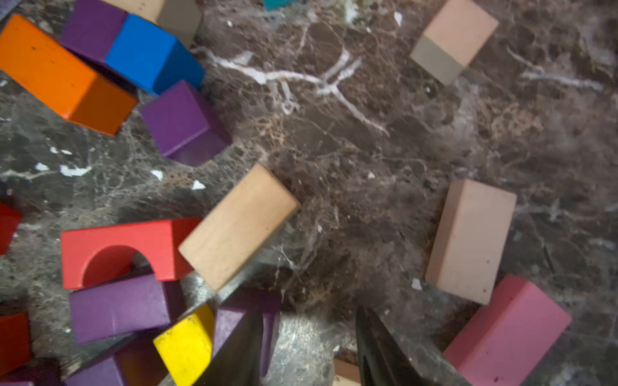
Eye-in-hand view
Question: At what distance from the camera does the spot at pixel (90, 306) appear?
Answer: 12.8 centimetres

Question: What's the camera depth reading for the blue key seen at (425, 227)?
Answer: This image doesn't seem to have a blue key in it.

